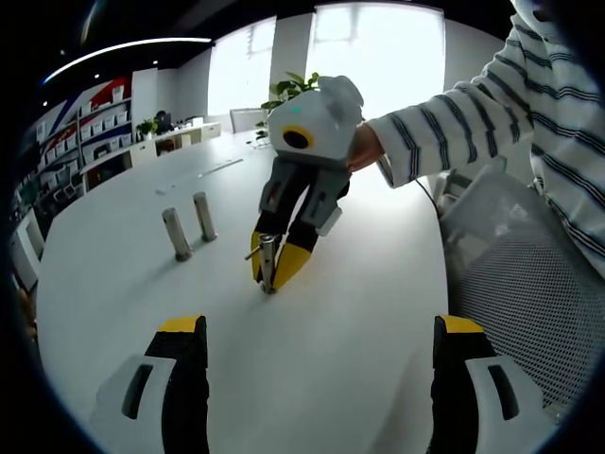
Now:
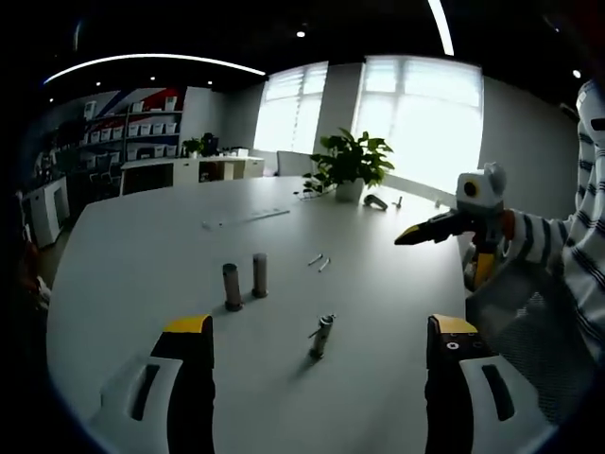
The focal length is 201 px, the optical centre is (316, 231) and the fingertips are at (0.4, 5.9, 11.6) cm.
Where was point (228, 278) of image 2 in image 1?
[170, 226]
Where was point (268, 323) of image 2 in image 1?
[216, 262]
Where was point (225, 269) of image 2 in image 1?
[164, 215]
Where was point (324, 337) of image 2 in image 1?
[269, 260]
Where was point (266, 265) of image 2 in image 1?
[207, 203]
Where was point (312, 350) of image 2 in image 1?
[257, 275]
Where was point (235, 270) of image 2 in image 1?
[175, 214]
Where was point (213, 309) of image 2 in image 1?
[164, 264]
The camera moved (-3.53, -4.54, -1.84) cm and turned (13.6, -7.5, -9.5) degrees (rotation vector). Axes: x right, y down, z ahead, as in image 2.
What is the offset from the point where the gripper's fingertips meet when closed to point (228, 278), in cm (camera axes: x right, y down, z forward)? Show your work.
Match in image 1: (170, 226)
Lens distortion: too large to triangulate
Estimated depth ≈ 22.2 cm
Right of the camera ≈ -10.7 cm
Down from the camera ≈ 5.7 cm
From the fingertips = (right, down, depth) − fingertips = (-10.7, 5.7, 22.2) − (0.4, 5.9, 11.6) = (-11.1, -0.2, 10.6) cm
Would the fingertips close on that exact spot? no
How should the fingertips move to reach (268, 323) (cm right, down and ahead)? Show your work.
Match in image 1: (216, 262)
Lens distortion: too large to triangulate
Estimated depth ≈ 23.4 cm
Right of the camera ≈ -6.2 cm
Down from the camera ≈ 11.8 cm
From the fingertips = (right, down, depth) − fingertips = (-6.2, 11.8, 23.4) − (0.4, 5.9, 11.6) = (-6.6, 5.9, 11.8) cm
Would the fingertips close on that exact spot? no
